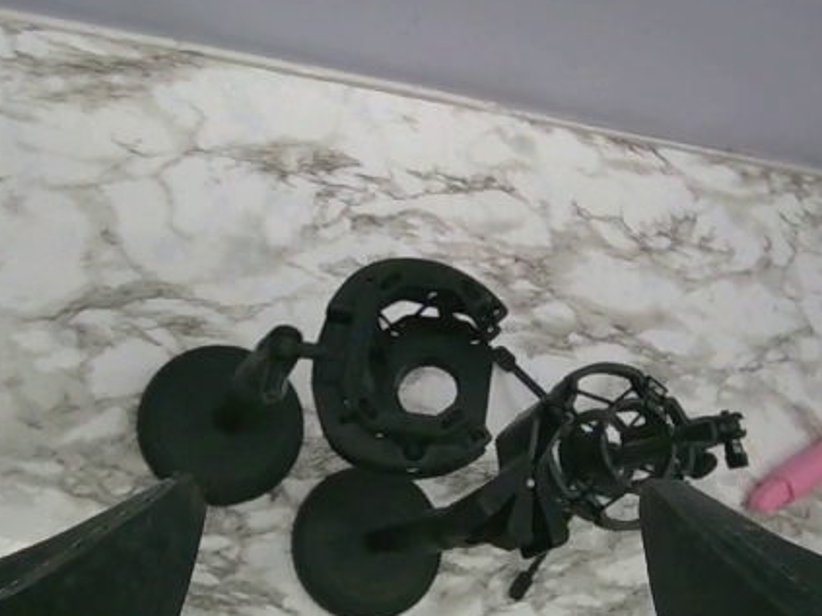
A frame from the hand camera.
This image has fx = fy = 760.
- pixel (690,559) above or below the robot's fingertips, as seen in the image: below
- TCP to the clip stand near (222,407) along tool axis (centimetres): 23.6
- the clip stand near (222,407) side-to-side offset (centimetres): left 14.8
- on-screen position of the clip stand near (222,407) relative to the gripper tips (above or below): above
